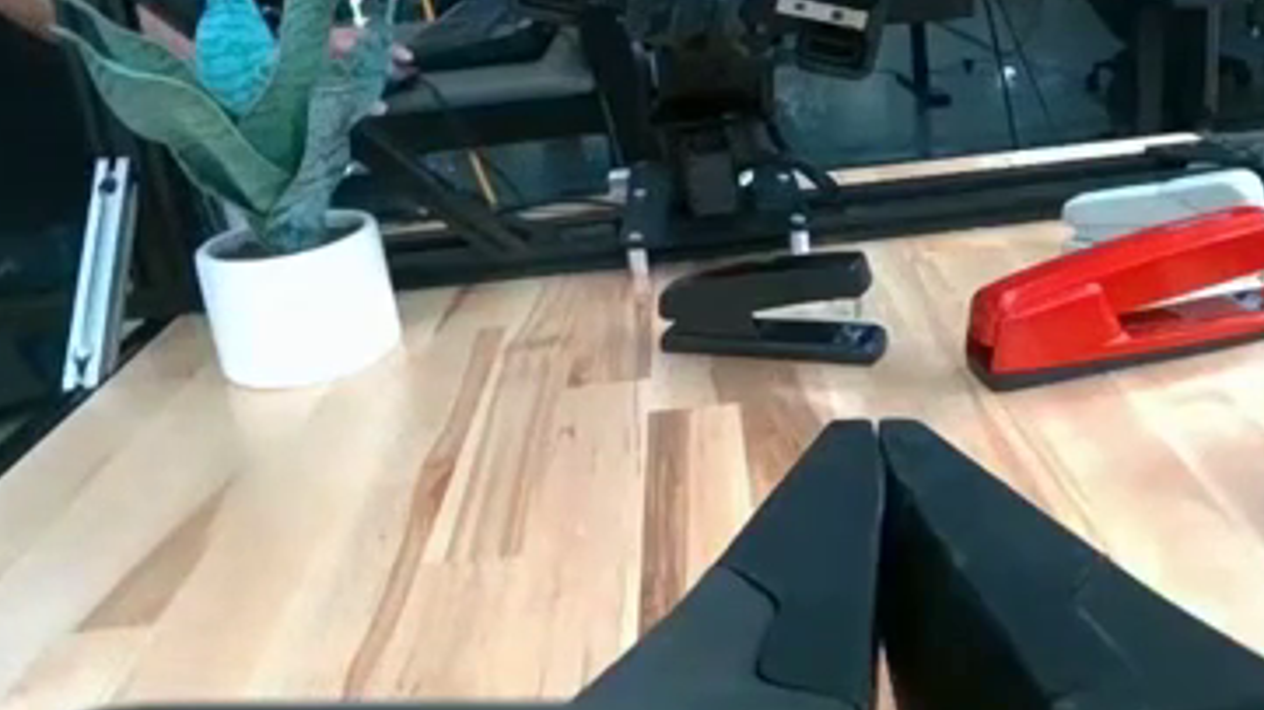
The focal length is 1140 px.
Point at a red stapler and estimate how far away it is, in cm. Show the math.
Pixel: (1094, 309)
Endpoints: (1121, 241), (1147, 357)
Size in the image = √((1147 − 1121)² + (357 − 241)²) = 119 px
True size ≈ 5.7 cm
Distance from the camera = focal length × true size / size in the image = 1140 × 5.7 / 119 = 54.6 cm
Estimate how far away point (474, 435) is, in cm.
53.6
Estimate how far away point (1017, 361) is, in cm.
52.9
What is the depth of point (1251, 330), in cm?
55.6
